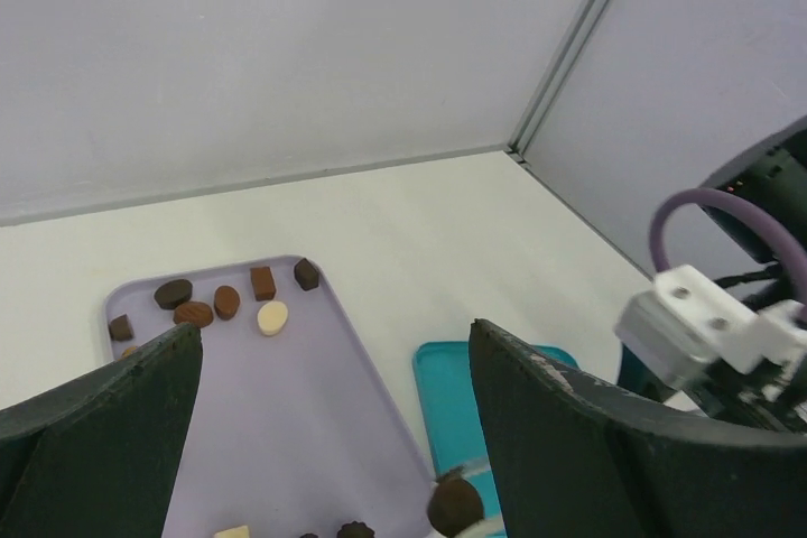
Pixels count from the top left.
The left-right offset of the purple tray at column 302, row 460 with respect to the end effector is 29 millimetres left.
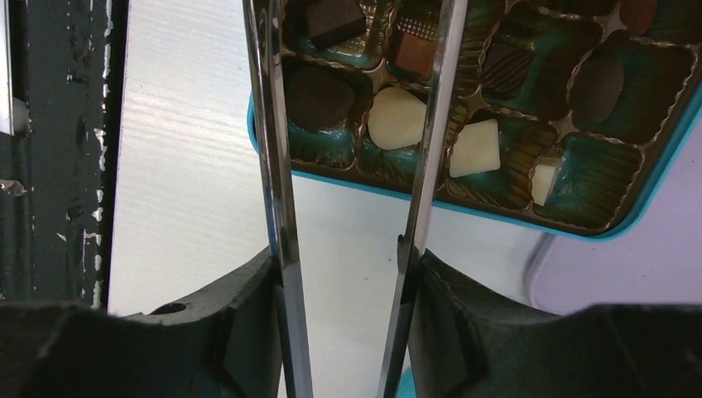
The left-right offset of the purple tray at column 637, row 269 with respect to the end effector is 194 millimetres right.
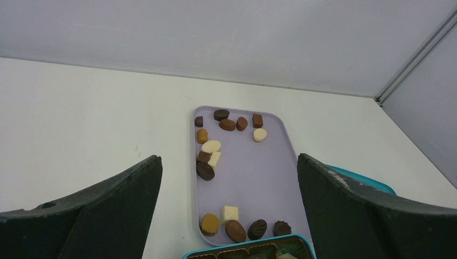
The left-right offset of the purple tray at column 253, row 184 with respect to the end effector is 42 millimetres right.
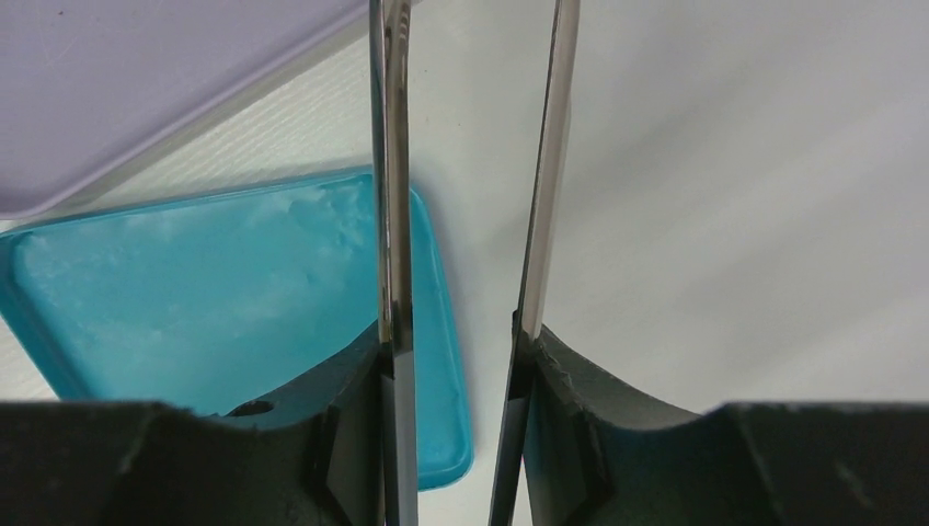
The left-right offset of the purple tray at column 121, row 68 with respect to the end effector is 122 millimetres left.
